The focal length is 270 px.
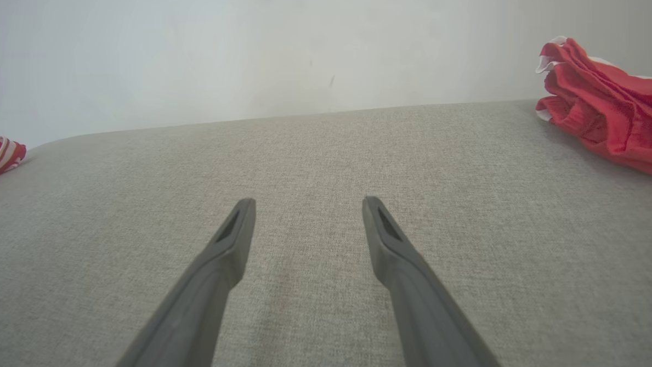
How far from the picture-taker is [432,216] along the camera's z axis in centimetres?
15.8

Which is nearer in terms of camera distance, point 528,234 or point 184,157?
point 528,234

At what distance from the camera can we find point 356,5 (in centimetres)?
40.7

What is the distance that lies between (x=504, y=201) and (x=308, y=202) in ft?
0.404

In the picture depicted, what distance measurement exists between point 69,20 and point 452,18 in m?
0.690

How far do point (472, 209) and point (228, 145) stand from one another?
9.25 inches

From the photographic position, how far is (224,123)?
14.43 inches

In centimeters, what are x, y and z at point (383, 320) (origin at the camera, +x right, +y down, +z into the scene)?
(2.6, 6.1, 11.5)

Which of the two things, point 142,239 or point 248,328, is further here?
point 142,239

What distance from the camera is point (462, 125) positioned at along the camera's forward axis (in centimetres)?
25.5

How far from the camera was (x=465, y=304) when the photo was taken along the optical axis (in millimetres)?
115

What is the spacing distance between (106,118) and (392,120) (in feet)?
2.166

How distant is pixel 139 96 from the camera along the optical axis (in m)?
0.546

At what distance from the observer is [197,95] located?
52.5 centimetres

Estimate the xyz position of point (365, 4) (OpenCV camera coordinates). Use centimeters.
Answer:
(5.9, -26.8, 40.4)

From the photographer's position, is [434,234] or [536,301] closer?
[536,301]

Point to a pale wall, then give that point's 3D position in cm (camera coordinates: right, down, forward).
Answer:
[241,45], at (-14.6, -23.9, 46.3)

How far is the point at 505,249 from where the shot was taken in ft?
0.442
